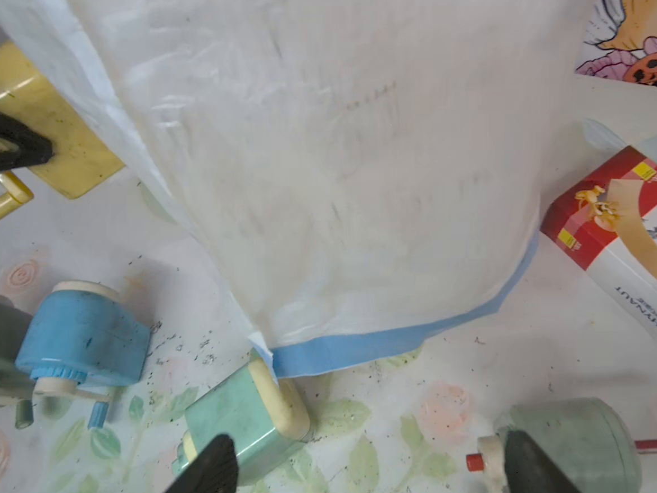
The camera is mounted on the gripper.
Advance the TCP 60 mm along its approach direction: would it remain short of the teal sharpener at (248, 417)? Yes.
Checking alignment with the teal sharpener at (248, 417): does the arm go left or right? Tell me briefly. For the teal sharpener at (248, 417), it's left.
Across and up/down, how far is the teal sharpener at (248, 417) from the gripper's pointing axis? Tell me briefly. It's 80 mm to the left and 122 mm down.
